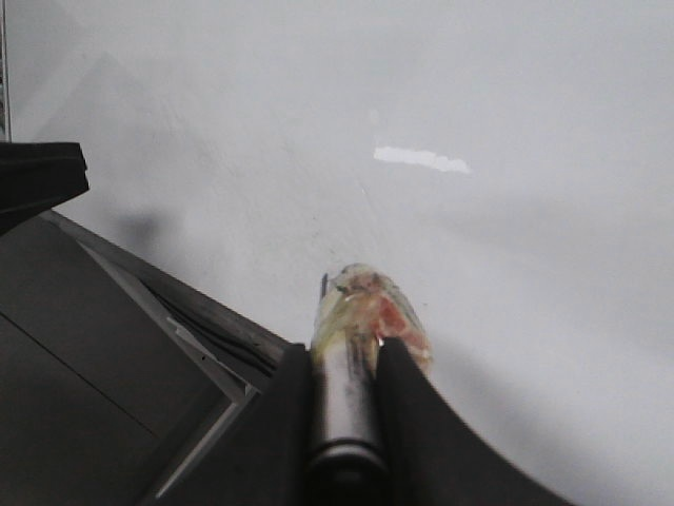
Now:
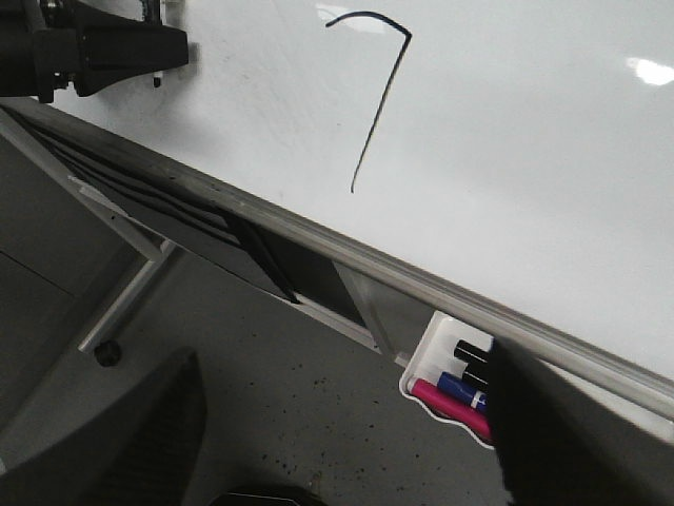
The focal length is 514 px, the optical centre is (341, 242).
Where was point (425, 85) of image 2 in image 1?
[520, 270]
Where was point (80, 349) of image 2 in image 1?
[157, 496]
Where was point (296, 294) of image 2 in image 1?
hidden
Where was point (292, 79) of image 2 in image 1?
[378, 256]
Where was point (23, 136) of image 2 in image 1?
[133, 284]
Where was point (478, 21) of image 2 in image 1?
[576, 209]
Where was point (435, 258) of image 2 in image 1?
[543, 464]
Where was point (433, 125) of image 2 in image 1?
[531, 312]
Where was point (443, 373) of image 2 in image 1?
out of view
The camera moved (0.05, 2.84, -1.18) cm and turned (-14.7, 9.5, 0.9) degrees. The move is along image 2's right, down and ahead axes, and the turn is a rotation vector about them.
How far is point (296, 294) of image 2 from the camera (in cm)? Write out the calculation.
In image 1: hidden, so can't triangulate
Estimated depth ≈ 76.7 cm
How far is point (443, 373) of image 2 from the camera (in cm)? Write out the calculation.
In image 1: out of view, so can't triangulate
Estimated depth ≈ 43.9 cm
